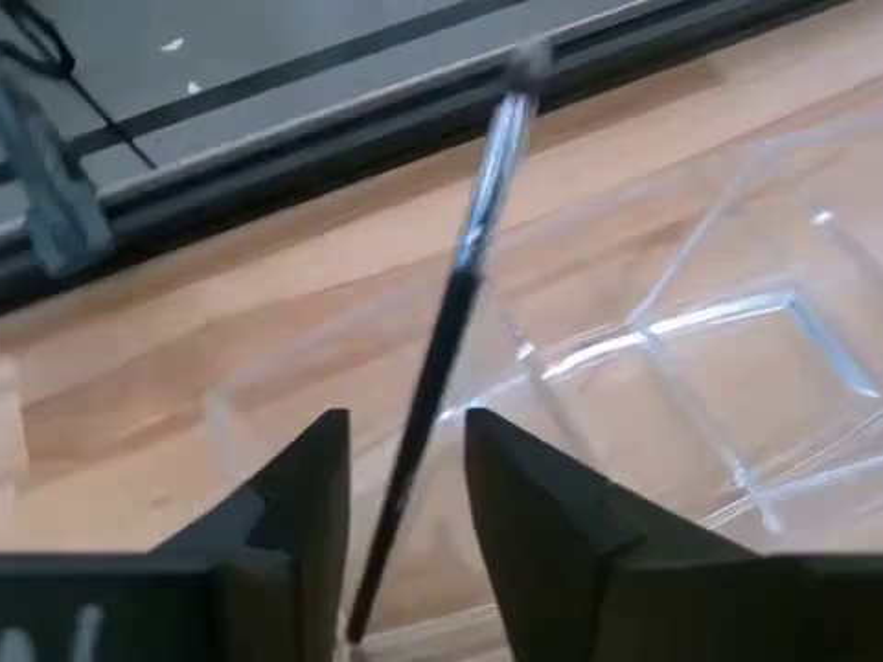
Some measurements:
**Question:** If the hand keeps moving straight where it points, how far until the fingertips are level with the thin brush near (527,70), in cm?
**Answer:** 14.4cm

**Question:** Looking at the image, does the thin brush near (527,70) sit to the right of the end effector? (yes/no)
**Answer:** yes

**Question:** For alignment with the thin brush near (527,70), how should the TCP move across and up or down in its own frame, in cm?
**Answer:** 5.2cm to the right, 7.3cm up

